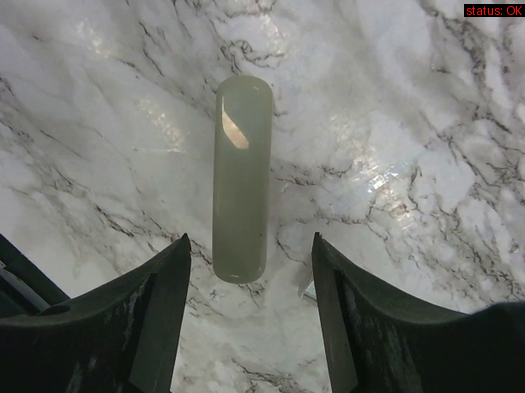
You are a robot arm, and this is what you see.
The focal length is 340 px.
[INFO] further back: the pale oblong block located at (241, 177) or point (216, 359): point (216, 359)
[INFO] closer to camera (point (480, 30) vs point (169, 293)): point (169, 293)
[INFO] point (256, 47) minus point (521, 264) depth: -1.6 inches
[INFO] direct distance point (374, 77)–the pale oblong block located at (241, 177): 4.0 inches
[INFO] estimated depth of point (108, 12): 7.2 inches
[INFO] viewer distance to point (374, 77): 7.6 inches
